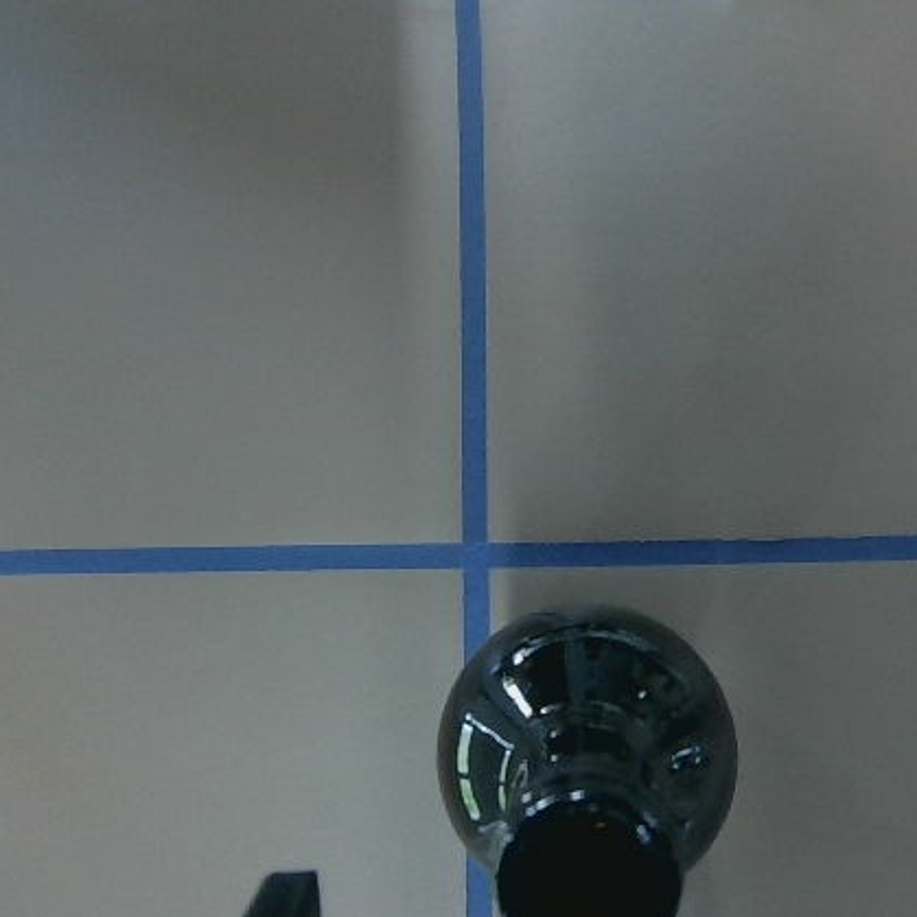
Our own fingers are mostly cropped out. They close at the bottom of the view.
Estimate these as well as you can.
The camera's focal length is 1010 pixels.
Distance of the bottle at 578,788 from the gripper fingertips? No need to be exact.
approx. 1 in
